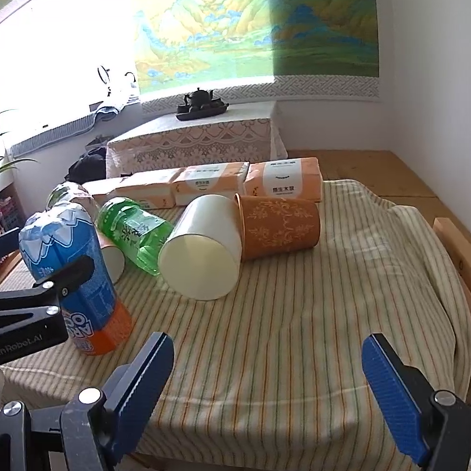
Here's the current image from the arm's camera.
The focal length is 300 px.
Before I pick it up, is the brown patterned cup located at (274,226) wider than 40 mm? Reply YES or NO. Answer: YES
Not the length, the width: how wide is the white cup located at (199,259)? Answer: 67 mm
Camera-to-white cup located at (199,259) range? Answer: 255 mm
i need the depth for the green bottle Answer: 289 mm
